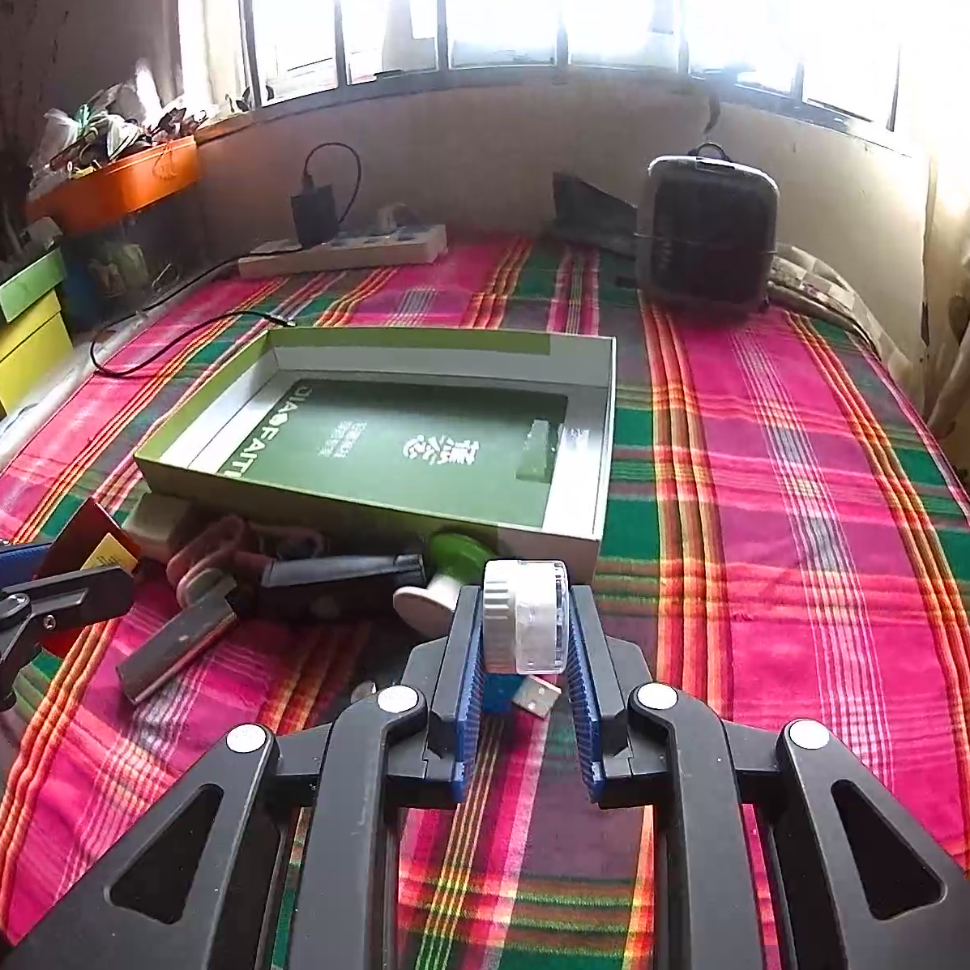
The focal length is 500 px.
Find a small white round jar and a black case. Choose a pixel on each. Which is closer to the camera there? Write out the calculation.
Small white round jar: at (525, 617), depth: about 10.3 cm
Black case: at (337, 583), depth: about 17.3 cm
Depths: 10.3 < 17.3
Closer to the camera: small white round jar
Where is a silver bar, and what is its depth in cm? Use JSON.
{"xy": [179, 647], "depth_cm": 16.5}
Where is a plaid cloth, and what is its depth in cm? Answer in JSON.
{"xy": [807, 502], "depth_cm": 23.0}
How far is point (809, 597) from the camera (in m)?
0.189
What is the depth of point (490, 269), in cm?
47.2
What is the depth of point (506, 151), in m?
0.495
